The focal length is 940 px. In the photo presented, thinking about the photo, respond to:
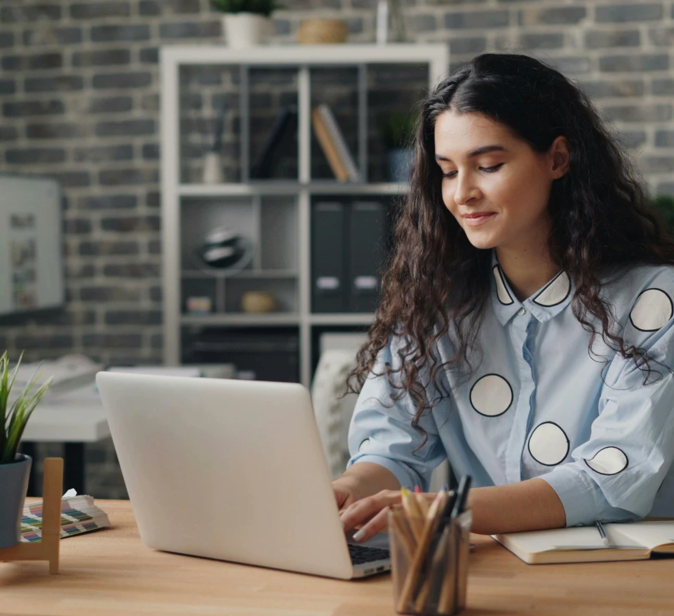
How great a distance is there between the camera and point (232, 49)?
337cm

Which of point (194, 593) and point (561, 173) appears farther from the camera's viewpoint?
point (561, 173)

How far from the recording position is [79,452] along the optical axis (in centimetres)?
244

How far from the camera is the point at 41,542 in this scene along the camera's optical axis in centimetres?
108

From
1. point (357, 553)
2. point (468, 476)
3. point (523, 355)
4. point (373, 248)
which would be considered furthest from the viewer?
point (373, 248)

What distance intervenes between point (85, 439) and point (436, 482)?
1406 mm

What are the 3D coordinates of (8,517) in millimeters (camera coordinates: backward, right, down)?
(-1068, -375, 239)

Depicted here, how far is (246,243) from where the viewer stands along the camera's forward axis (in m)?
3.64

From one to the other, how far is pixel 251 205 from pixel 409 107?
2.40 ft

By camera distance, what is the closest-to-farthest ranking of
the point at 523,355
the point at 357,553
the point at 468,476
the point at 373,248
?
the point at 468,476 < the point at 357,553 < the point at 523,355 < the point at 373,248

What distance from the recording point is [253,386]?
1008 mm

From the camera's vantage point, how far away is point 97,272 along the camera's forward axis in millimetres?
3795

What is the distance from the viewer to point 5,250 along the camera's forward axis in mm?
3119

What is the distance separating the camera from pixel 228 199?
3693 millimetres

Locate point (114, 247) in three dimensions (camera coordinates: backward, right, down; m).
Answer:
(-3.79, -0.90, -0.25)

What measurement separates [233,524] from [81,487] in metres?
1.50

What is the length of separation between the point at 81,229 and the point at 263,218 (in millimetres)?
746

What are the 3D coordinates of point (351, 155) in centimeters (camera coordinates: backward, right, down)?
(-344, 5, -56)

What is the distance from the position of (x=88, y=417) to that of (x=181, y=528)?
1.35 meters

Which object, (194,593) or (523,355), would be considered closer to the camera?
(194,593)

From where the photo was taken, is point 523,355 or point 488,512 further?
point 523,355

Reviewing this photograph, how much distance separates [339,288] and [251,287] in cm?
48

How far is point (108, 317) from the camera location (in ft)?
12.5
